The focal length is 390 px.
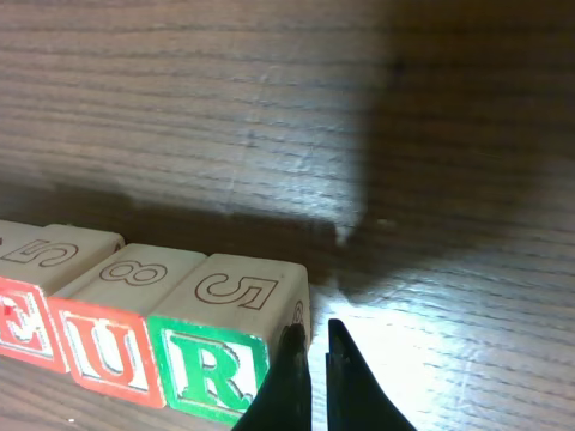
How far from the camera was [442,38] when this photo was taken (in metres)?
0.075

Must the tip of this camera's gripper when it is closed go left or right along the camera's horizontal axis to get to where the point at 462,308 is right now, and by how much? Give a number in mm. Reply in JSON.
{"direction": "right", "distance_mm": 40}

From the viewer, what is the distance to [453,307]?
9.6 cm

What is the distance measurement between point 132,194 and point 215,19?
0.056 metres

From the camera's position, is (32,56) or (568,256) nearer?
(568,256)

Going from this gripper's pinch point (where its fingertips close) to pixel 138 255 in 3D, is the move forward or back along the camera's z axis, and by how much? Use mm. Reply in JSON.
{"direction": "forward", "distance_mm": 20}

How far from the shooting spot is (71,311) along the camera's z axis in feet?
0.315

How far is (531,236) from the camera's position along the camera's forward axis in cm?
8.3

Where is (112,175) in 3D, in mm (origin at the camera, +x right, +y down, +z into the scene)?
(-52, -12, 117)

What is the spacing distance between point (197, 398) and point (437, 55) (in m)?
0.093

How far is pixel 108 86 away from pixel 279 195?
5.5 cm

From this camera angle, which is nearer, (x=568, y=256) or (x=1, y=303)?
(x=568, y=256)

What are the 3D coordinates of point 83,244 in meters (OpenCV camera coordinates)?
(-0.060, 0.009, 0.117)

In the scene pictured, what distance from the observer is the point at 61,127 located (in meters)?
0.116

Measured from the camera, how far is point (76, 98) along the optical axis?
111 mm

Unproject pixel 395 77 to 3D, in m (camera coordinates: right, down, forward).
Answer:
(0.023, -0.029, 0.080)

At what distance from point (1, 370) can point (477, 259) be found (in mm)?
211

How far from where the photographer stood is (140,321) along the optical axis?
0.294ft

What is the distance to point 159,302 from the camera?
0.094m

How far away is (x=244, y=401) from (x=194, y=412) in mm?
16

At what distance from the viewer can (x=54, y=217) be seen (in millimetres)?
132

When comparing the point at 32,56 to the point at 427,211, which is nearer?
the point at 427,211

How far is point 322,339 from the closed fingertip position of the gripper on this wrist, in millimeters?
20

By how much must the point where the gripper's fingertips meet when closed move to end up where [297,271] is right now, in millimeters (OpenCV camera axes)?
(-2, -20, 8)

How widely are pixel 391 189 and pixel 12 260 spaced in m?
0.103
